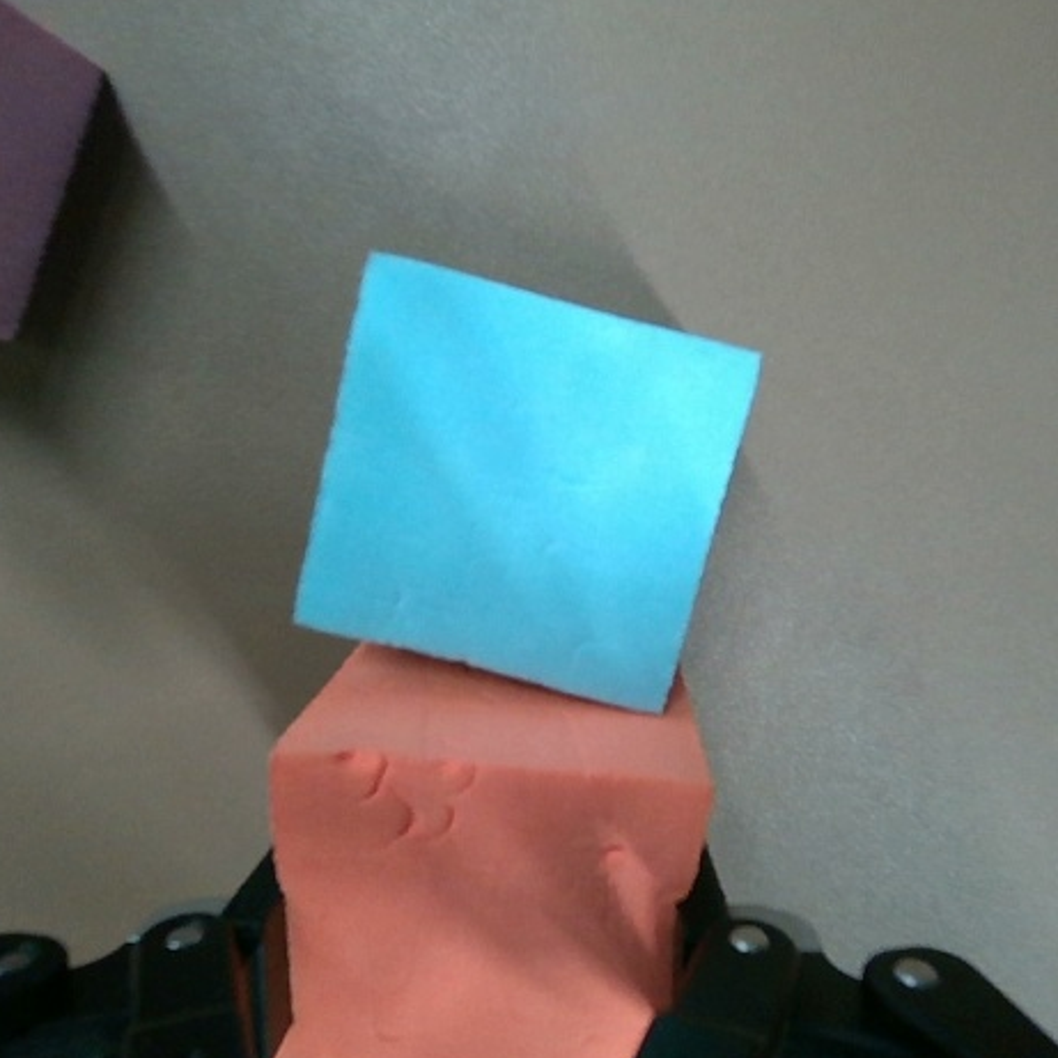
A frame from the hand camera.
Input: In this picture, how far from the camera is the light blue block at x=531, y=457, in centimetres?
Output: 13.5 cm
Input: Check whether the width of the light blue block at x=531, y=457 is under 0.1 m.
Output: Yep
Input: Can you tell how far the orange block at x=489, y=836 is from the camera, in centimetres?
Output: 12.5 cm
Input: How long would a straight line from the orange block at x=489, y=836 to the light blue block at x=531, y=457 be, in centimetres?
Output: 5.5 cm
